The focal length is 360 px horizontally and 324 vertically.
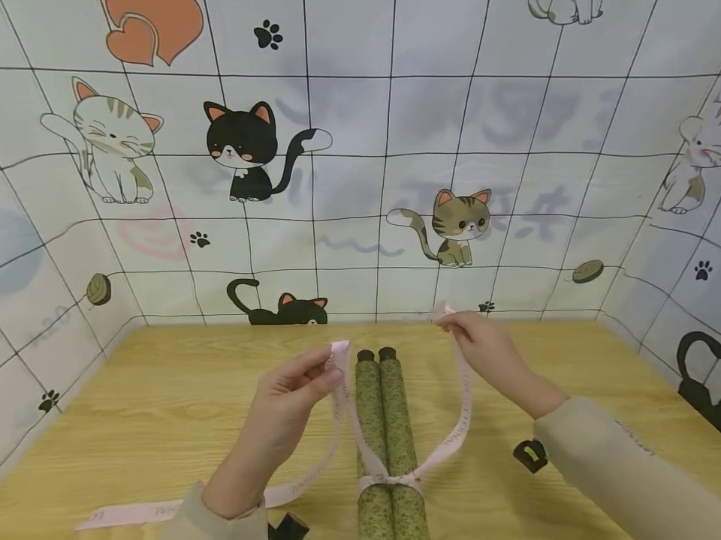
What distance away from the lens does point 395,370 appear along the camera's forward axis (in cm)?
58.8

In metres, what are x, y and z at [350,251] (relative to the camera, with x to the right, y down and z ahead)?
(-0.019, -0.038, 0.666)

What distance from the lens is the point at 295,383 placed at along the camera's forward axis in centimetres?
33.4

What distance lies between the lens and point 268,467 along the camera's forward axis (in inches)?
11.95

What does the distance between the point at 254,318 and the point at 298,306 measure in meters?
0.099

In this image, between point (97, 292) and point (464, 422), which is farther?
point (97, 292)

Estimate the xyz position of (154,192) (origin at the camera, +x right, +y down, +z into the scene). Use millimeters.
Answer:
(-331, -138, 573)

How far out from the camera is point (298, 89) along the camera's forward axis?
0.515m

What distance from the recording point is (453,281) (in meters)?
0.719

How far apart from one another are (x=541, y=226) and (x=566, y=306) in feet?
0.726

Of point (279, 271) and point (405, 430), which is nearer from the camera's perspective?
point (405, 430)

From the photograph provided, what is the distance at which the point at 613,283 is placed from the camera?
72.1cm

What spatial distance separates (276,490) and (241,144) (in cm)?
53.4

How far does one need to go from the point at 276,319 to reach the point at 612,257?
67.9 cm

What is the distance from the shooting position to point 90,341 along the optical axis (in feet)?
1.954

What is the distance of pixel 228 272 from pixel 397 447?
44.1cm

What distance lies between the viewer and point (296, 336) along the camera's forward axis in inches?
28.67

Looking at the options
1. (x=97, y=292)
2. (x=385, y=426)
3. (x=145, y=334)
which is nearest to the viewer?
(x=385, y=426)

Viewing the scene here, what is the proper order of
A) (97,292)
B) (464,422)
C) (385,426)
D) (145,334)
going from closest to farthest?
(464,422) → (385,426) → (97,292) → (145,334)

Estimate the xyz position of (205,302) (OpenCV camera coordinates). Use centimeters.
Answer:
(-30.7, 7.2, 70.6)

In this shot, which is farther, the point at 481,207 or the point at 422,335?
the point at 422,335

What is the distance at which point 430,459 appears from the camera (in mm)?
430

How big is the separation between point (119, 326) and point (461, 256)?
2.177ft
